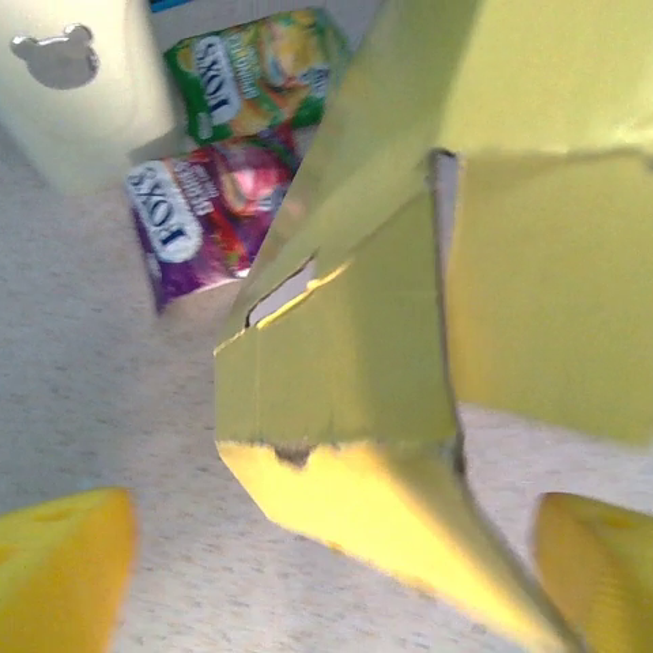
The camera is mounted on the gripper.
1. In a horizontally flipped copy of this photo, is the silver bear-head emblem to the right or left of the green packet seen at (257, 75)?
Right.
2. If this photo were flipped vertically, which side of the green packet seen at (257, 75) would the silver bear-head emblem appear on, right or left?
Left.
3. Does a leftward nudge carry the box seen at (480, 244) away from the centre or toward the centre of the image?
Toward the centre.
